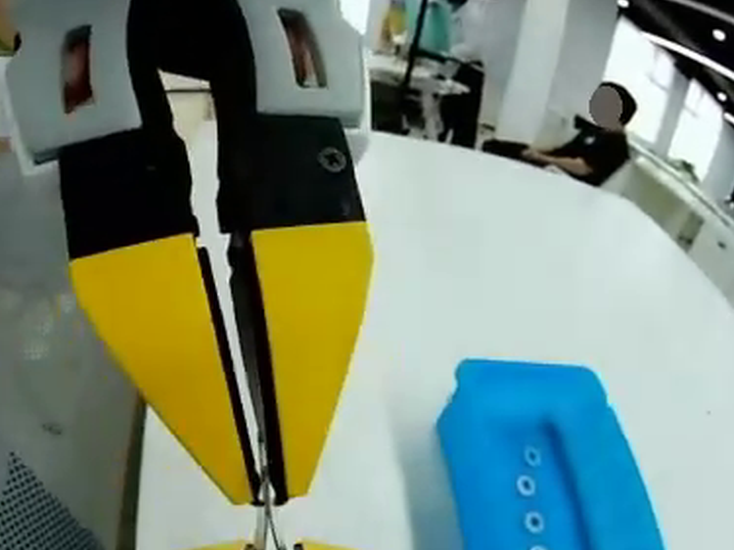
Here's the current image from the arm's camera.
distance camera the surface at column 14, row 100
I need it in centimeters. Looking through the camera, the surface at column 14, row 100 is about 5 centimeters away.
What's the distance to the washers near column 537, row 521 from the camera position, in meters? The distance between the lens and the washers near column 537, row 521 is 0.21 meters.
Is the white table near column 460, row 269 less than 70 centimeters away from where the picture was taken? yes
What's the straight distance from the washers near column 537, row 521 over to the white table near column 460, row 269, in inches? From the washers near column 537, row 521 to the white table near column 460, row 269 it is 10 inches.
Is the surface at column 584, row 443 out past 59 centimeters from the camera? no
